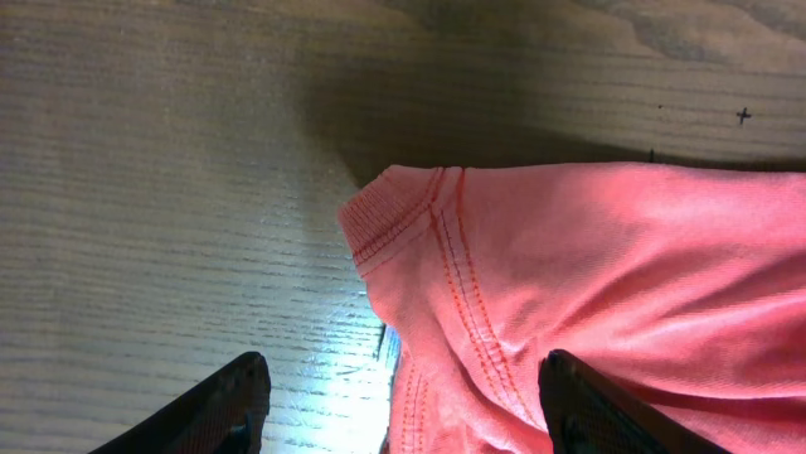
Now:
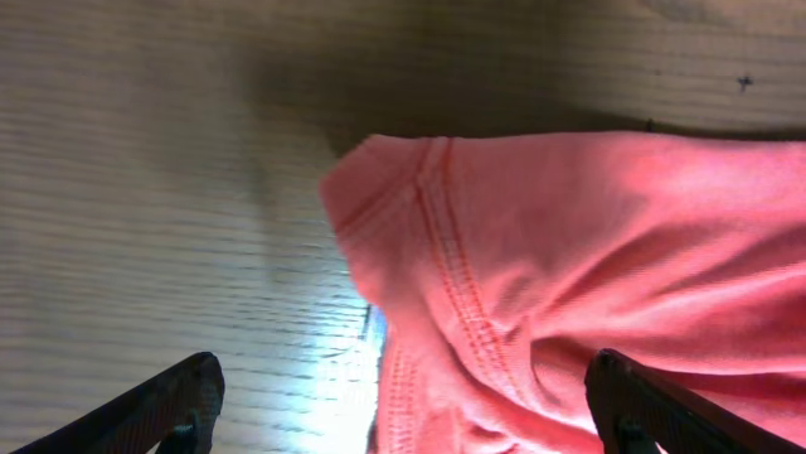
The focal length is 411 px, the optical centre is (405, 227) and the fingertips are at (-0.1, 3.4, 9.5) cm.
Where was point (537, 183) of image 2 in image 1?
[544, 211]
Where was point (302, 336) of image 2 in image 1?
[318, 353]
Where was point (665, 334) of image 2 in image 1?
[668, 357]
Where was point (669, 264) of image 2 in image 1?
[671, 289]
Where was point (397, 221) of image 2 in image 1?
[413, 246]
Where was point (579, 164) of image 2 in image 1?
[585, 193]
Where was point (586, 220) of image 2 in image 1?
[591, 246]
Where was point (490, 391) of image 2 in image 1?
[500, 409]
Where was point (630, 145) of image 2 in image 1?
[633, 175]
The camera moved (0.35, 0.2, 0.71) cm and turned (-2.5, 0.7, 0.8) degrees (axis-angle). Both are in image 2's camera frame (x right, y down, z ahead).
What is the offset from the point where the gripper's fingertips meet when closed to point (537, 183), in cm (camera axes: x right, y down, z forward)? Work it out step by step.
In image 1: (544, 211)
Lens distortion: small
Corrected for the turn = (544, 211) rotated by (2.5, -0.7, -0.8) degrees = (538, 191)
Disparity in y = 191 − 183 = 8 px, too small to triangulate
Depth by eye ≈ 14.0 cm
Right of the camera = (x − centre x) × depth / focal length = (537 − 405) × 14.0 / 411 = 4.5 cm
Down from the camera = (y − centre y) × depth / focal length = (183 − 227) × 14.0 / 411 = -1.5 cm
From the fingertips = (right, down, depth) − fingertips = (4.5, -1.5, 14.0) − (-0.1, 3.4, 9.5) = (4.6, -4.9, 4.5) cm
Between the fingers? no
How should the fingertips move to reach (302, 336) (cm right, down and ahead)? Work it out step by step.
In image 1: (318, 353)
Lens distortion: small
Corrected for the turn = (318, 353) rotated by (2.5, -0.7, -0.8) degrees = (315, 335)
Disparity in x = 315 − 302 = 13 px
Pixels from centre = 315 − 405 = -90 px
Depth = (focal length × move right − pixels from centre × move ahead) / disparity = (411 × 0.35 − (-90) × 0.71) / 13 = (143.85 − (-63.9)) / 13 = 207.75 / 13 = 16.0 cm
Right of the camera = (x − centre x) × depth / focal length = (302 − 405) × 16.0 / 411 = -4.0 cm
Down from the camera = (y − centre y) × depth / focal length = (336 − 227) × 16.0 / 411 = 4.2 cm
From the fingertips = (right, down, depth) − fingertips = (-4.0, 4.2, 16.0) − (-0.1, 3.4, 9.5) = (-3.9, 0.8, 6.5) cm
Between the fingers? no
